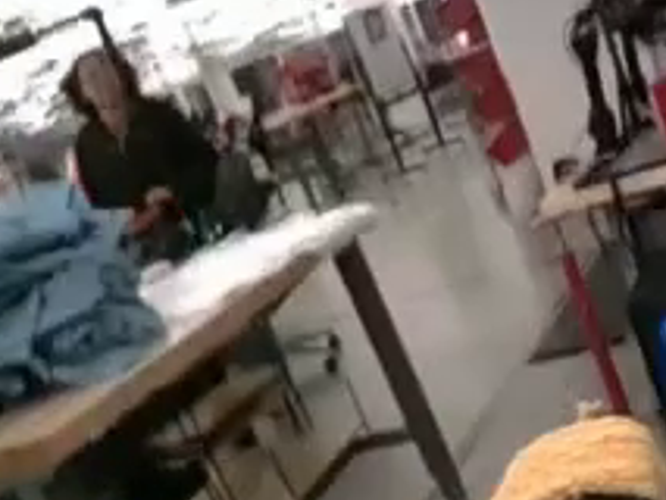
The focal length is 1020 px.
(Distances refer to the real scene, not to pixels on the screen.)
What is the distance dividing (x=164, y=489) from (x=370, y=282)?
72.2 cm

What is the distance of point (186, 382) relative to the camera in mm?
2770

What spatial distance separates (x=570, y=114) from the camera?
5409 mm

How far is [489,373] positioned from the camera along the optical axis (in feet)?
13.020

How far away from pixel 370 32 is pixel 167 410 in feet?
10.839

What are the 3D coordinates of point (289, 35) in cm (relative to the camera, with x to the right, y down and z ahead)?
(-18.8, -108.4, 542.5)

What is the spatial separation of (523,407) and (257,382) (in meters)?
1.104

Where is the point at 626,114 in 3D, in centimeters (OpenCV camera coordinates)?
(95.9, -44.9, 323.0)

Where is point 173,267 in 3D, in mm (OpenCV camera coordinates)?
(-371, 47, 2606)

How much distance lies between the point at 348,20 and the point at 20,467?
4216 mm

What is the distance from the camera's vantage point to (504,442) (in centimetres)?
332.1

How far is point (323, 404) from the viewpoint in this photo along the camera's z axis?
3149 millimetres

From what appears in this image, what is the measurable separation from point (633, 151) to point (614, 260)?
0.377 m

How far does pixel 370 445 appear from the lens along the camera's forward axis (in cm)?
274.2

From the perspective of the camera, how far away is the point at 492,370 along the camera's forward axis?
399.1 centimetres

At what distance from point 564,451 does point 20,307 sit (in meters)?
1.839

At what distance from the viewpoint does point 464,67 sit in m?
5.553

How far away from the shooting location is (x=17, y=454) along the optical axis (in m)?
1.583
